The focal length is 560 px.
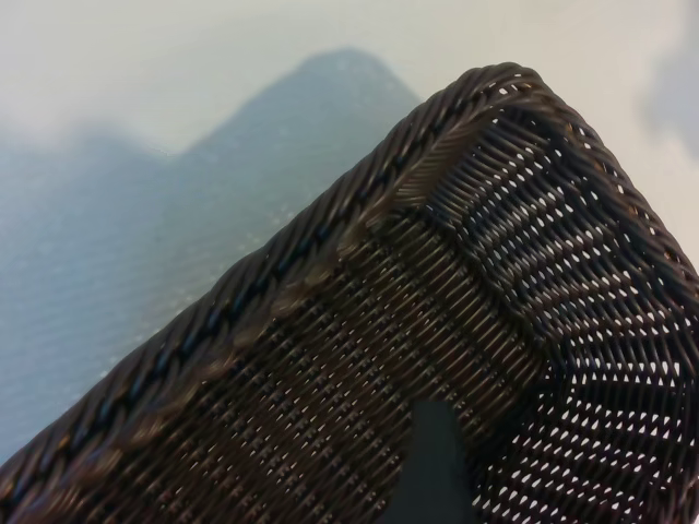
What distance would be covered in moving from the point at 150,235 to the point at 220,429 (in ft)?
0.268

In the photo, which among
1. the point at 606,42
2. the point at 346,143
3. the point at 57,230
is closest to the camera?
the point at 57,230

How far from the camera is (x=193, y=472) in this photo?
0.219 metres

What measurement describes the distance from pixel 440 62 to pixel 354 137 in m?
0.064

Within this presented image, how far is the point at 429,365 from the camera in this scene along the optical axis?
26.0 centimetres

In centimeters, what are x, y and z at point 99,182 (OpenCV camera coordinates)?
(-9.9, -2.5, 21.9)

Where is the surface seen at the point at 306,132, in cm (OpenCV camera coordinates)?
(-2.2, -5.1, 25.3)

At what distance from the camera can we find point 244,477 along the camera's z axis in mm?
226

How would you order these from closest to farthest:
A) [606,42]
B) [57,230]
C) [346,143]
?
[57,230], [346,143], [606,42]

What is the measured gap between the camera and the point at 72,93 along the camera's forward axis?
0.723 ft

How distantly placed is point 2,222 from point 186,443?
0.348 feet

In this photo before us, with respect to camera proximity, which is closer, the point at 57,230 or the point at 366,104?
the point at 57,230

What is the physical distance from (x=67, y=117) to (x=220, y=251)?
0.077 meters

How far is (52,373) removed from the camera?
0.205m

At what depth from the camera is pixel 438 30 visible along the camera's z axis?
28.5 centimetres

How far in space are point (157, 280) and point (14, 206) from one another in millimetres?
56

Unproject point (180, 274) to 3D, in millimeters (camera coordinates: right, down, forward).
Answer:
(-70, 11, 225)

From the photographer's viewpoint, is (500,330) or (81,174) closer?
(81,174)

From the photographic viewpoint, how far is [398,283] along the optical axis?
259mm

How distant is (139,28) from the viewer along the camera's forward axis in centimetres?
23.2

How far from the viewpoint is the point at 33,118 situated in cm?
21.4

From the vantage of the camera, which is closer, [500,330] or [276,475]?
[276,475]

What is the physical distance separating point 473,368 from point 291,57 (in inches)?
6.58
